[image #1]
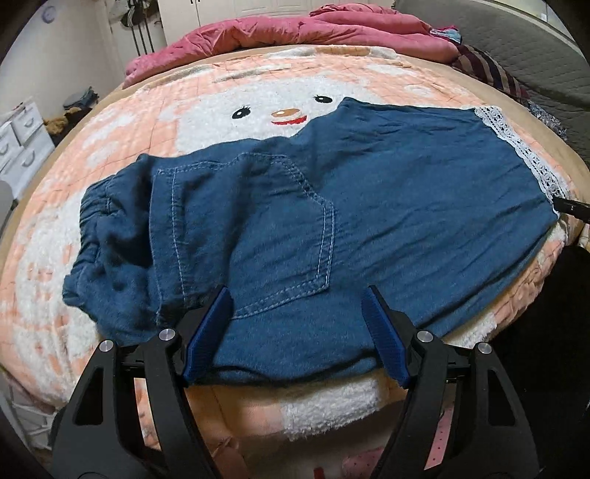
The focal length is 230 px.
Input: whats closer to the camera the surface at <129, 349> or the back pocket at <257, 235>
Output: The surface at <129, 349> is closest.
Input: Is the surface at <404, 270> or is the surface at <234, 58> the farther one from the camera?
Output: The surface at <234, 58> is farther.
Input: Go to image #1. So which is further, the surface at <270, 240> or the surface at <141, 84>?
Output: The more distant is the surface at <141, 84>.
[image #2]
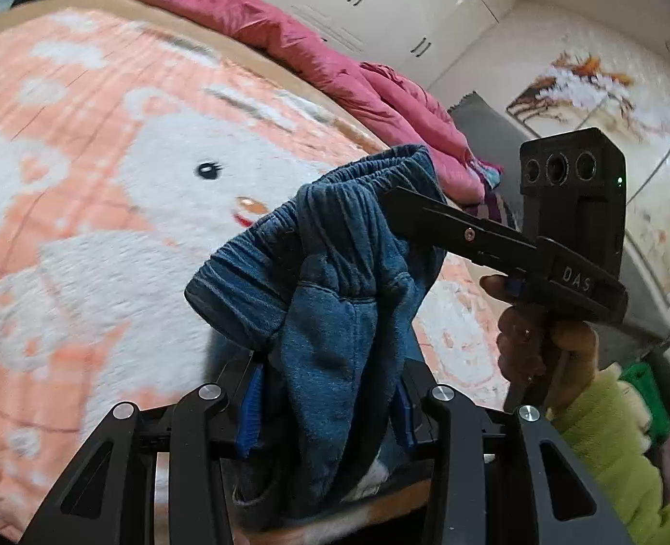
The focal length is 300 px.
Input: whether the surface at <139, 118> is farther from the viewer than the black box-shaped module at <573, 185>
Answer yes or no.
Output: Yes.
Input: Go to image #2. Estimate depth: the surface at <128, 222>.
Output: Close to 0.179 m.
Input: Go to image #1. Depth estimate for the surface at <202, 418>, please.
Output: 0.091 m, roughly.
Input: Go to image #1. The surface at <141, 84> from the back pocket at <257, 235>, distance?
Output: Best guess: 0.986 m.
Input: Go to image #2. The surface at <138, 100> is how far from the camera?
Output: Depth: 0.254 m.
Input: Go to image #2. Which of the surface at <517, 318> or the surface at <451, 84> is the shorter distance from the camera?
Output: The surface at <517, 318>, it seems.
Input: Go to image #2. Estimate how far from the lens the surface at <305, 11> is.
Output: About 1.783 m from the camera.
